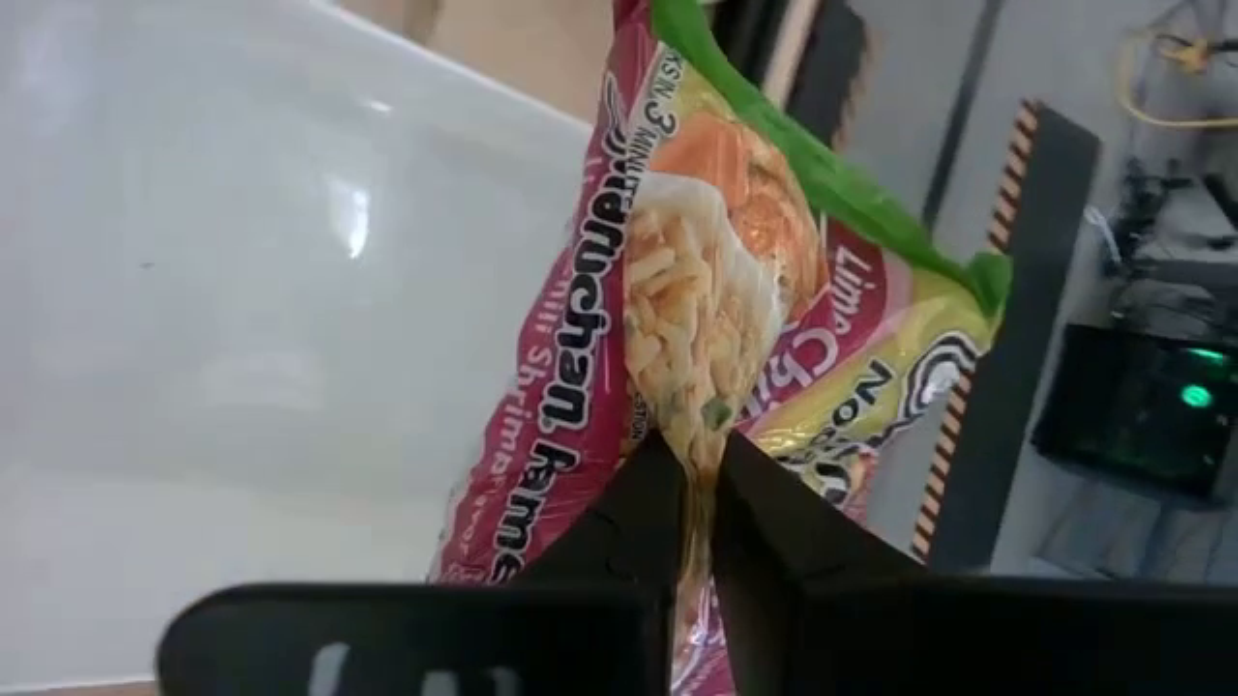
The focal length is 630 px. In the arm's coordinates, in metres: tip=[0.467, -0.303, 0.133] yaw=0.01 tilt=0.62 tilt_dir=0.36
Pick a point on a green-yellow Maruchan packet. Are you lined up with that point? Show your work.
Green-yellow Maruchan packet: at (707, 290)
Going straight down, the gripper lands at: (460, 358)
Offset right in the picture ≈ -0.008 m (measured parallel to the ground, though from here the point appears right of the landing spot)
Offset up in the picture ≈ 0.030 m
Picture right, in the arm's axes = (cos(yaw), sin(yaw)) = (cos(0.01), sin(0.01)) = (1.000, 0.010)
Picture up, in the arm's axes = (-sin(yaw), cos(yaw)) = (-0.010, 1.000)
Move = offset right × picture right + offset up × picture up = -0.008 × (1.000, 0.010) + 0.030 × (-0.010, 1.000) = (-0.008, 0.030) m
New position = tip + move = (0.467, -0.303) + (-0.008, 0.030) = (0.459, -0.273) m
Length of the move = √((-0.008)² + 0.030²) = 0.031 m
Lined up (within 0.02 m)? 0.031 ≥ 0.02, so no
